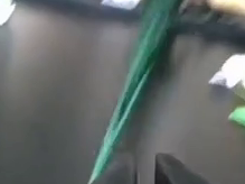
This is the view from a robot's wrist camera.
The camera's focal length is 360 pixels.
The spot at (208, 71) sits 435 millimetres from the camera.
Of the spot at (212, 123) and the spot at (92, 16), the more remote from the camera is the spot at (92, 16).
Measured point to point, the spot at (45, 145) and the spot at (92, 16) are 266 millimetres apart.
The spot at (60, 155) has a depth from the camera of 294 millimetres.
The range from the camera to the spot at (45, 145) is 301 millimetres.
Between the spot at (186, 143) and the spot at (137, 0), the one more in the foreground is the spot at (186, 143).
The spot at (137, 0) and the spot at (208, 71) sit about 168 millimetres from each other.
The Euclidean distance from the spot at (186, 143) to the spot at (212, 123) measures 45 millimetres.
